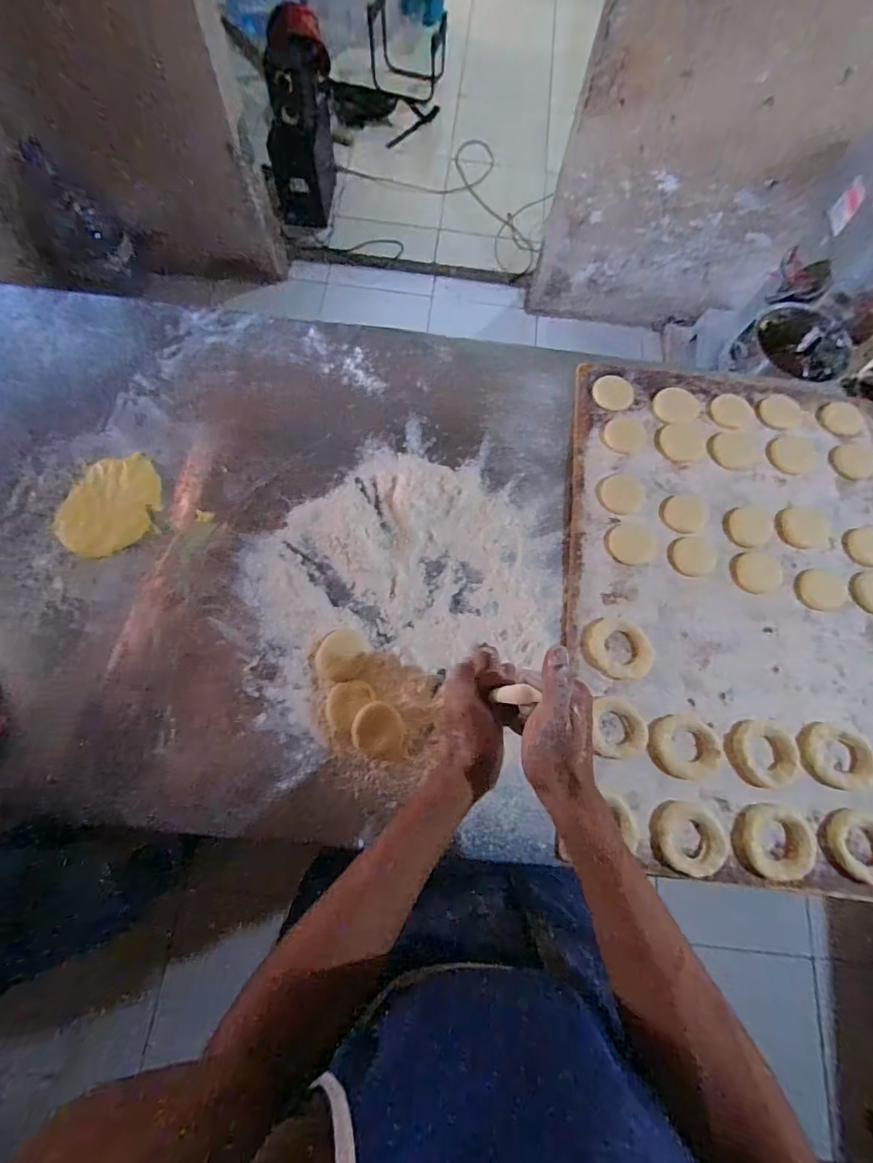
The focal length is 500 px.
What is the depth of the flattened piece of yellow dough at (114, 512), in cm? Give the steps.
Edge pixels: (56, 509), (161, 508)
Physical span ≈ 11.9 cm
Span in the image = √((161 - 56)² + (509 - 508)²) = 105 px
Distance from the camera = focal length × physical span / span in the image = 500 × 11.9 / 105 = 56.7 cm
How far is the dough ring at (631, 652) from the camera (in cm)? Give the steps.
Edge pixels: (582, 651), (654, 651)
Physical span ≈ 7.8 cm
Span in the image = 654 - 582 = 72 px
Distance from the camera = focal length × physical span / span in the image = 500 × 7.8 / 72 = 54.2 cm
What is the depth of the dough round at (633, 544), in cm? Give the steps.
Edge pixels: (604, 543), (656, 543)
Physical span ≈ 6.1 cm
Span in the image = 656 - 604 = 52 px
Distance from the camera = focal length × physical span / span in the image = 500 × 6.1 / 52 = 58.7 cm
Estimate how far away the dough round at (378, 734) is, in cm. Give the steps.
Edge pixels: (378, 700), (378, 759)
Physical span ≈ 6.1 cm
Span in the image = 759 - 700 = 59 px
Distance from the camera = focal length × physical span / span in the image = 500 × 6.1 / 59 = 51.7 cm
